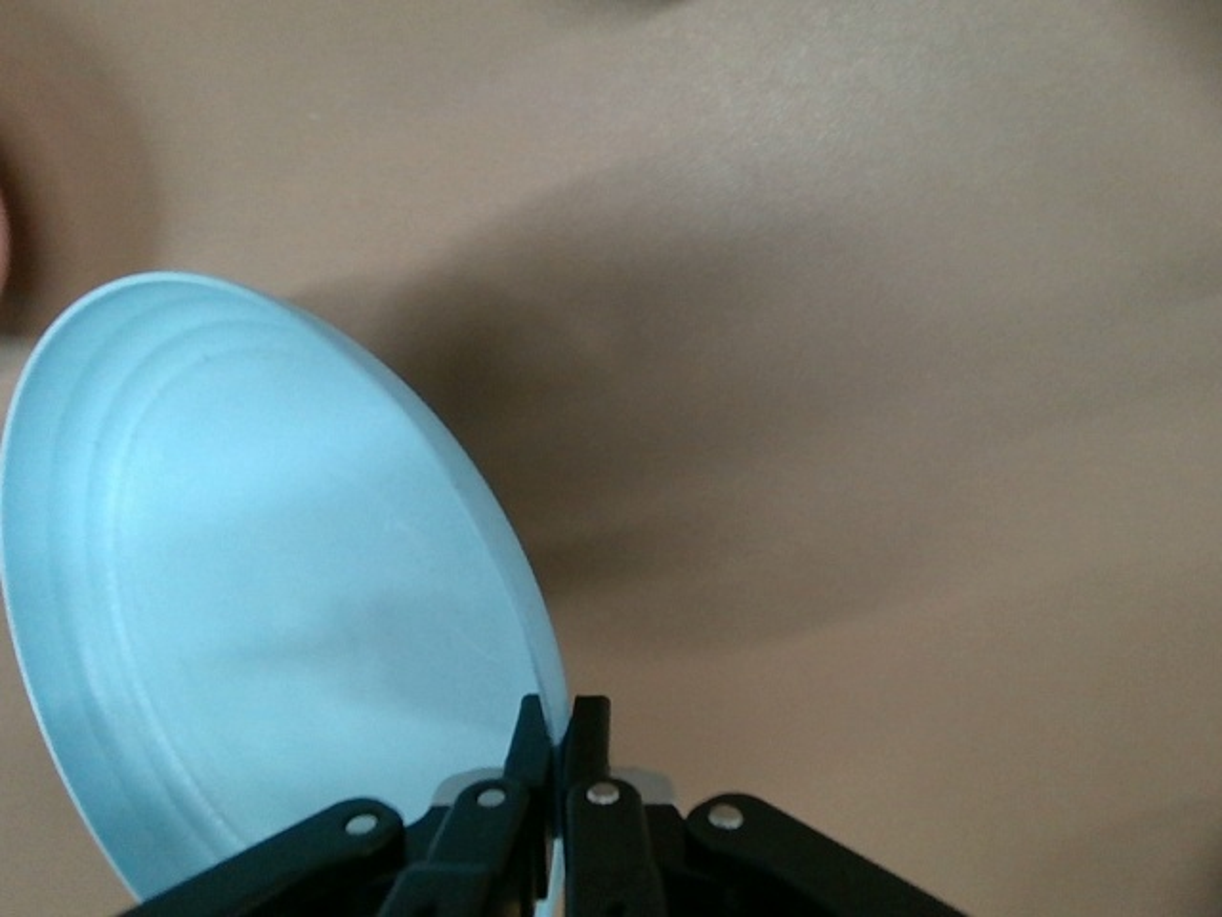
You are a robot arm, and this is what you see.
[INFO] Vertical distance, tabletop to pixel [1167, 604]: 0.0 centimetres
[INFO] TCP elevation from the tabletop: 15.2 centimetres
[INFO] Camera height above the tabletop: 28.6 centimetres
